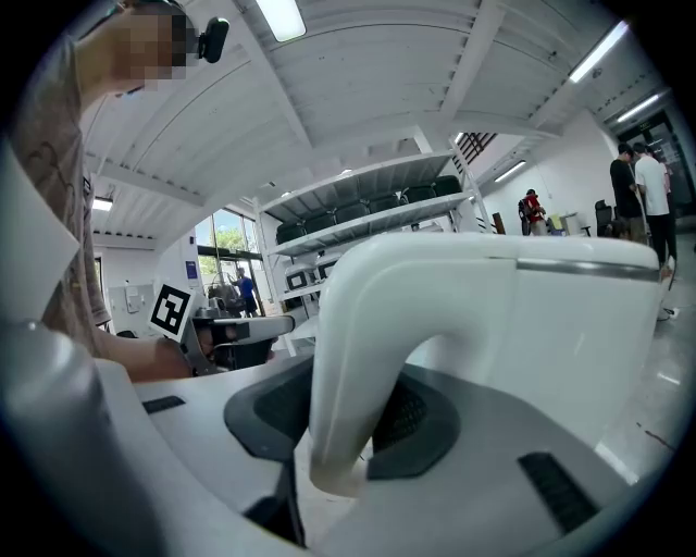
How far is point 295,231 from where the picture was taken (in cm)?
149.4

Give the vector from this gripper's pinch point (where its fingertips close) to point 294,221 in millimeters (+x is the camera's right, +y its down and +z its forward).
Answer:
(-524, -572, 1396)

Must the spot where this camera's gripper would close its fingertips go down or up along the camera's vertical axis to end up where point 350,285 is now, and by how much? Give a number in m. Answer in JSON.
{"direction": "up", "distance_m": 0.049}

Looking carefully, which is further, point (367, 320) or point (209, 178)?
point (209, 178)

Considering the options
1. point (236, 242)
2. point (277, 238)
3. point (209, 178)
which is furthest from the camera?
point (236, 242)

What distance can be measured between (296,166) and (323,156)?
0.402m

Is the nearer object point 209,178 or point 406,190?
point 406,190

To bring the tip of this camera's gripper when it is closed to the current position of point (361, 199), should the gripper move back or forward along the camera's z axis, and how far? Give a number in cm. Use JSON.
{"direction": "forward", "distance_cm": 126.0}

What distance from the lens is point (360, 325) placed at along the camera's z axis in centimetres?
5.8

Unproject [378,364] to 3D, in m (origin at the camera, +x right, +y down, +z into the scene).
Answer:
(0.012, 0.037, 0.062)

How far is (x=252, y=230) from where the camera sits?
619.8cm

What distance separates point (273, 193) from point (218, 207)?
3548 mm

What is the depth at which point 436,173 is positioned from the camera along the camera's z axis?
5.066 ft

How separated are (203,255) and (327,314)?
5.826 metres

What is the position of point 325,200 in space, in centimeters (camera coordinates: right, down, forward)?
(-25.4, -80.8, 168.5)

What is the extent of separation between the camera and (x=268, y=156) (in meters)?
1.796

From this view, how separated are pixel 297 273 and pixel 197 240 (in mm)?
4563

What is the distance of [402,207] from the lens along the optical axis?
1.222 metres

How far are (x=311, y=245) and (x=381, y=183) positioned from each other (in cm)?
99.0

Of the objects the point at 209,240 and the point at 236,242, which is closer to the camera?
the point at 209,240

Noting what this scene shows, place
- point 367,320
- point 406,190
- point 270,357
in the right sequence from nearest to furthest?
point 367,320 → point 270,357 → point 406,190

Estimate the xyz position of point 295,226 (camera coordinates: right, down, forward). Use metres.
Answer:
(-0.513, -0.460, 1.491)

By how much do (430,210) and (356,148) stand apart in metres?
1.269

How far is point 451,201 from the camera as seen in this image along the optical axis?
1.238 metres

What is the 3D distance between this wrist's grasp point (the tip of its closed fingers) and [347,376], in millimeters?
46

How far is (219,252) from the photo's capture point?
179.60 inches

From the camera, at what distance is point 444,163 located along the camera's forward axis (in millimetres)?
1328
